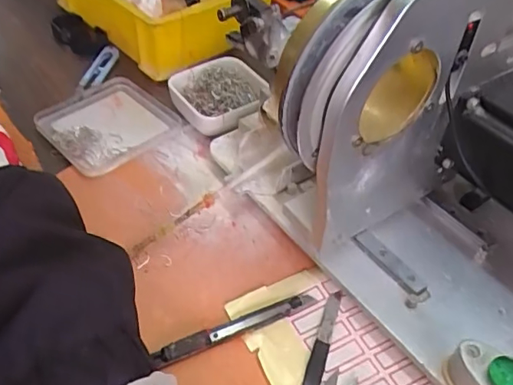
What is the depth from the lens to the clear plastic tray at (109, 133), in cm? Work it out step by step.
Edge pixels: (34, 116), (183, 123)
Physical size parallel to the image plane ≈ 14.5 cm
Size in pixels = sqrt((183 - 34)^2 + (123 - 116)^2) = 149 px
Focal length ≈ 540 px
Distance = focal length * physical size / size in pixels = 540 * 14.5 / 149 = 52.6 cm
